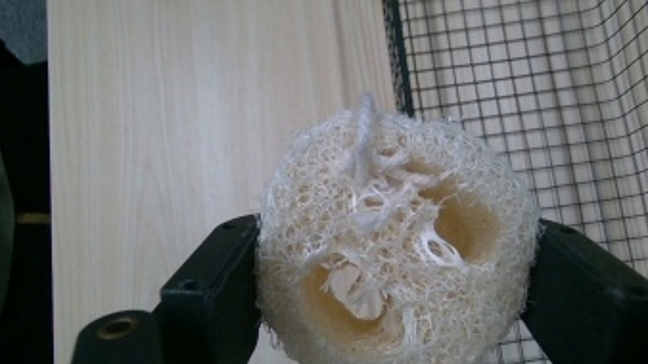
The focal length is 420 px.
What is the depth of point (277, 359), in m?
0.265
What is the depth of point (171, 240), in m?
0.279
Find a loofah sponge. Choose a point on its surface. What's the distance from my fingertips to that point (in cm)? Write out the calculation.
Where the fingertips would meet: pixel (383, 234), depth ≈ 11.2 cm
Loofah sponge: pixel (397, 240), depth ≈ 8.2 cm
Forward = object depth - fingertip depth = 8.2 - 11.2 = -3.0 cm
Right of the fingertips ≈ 0.0 cm
Down from the fingertips ≈ -0.1 cm
Distance = √(forward² + right² + down²) = √((-3.0)² + 0.0² + (-0.1)²) = 3.0 cm
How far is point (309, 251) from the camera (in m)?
0.082
